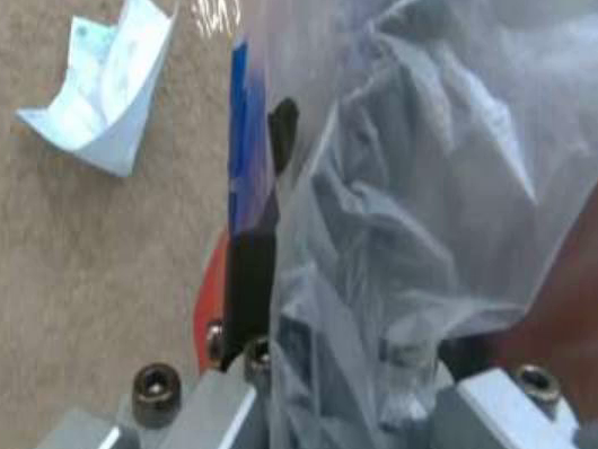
Which is more close to camera, the point at 36,185 or the point at 462,405? Tell me briefly.
Looks like the point at 462,405.
0.19 metres — is the point at 243,420 closer than that to the camera?
Yes
Which object lies further away from the lens, the point at 341,203 or the point at 262,292? Answer in a sentence.
My answer is the point at 262,292.
Need depth of the point at 2,14 from the camera. Tell me briefly.
Around 0.386 metres.
